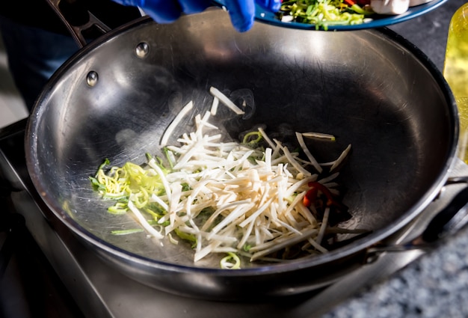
What's the depth of the point at (176,126) in this frame, in meters? -> 0.864
How much distance separates the camera from the wok rim, in meters? -> 0.606
Does the point at (306,81) lie beyond 0.36 meters of the camera? Answer yes or no. -> Yes
How far does the point at (176,126) sit from the wok rim at pixel (246,271), in meters? -> 0.291
